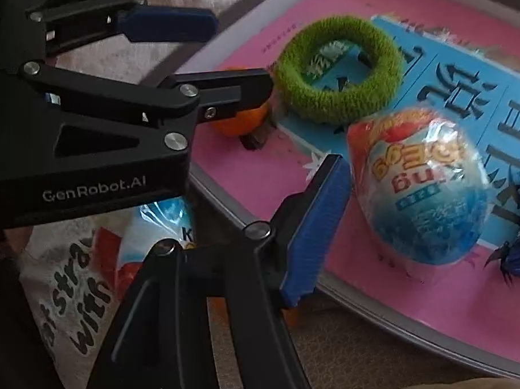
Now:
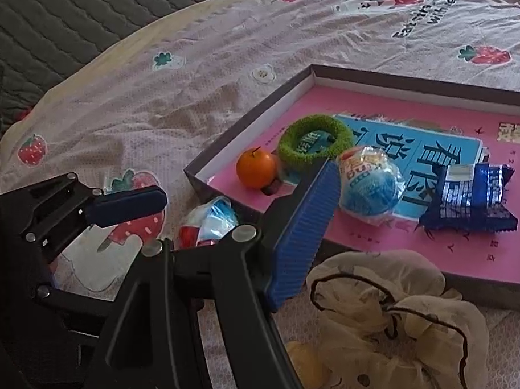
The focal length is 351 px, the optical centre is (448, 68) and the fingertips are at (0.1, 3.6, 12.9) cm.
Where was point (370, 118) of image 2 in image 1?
[430, 31]
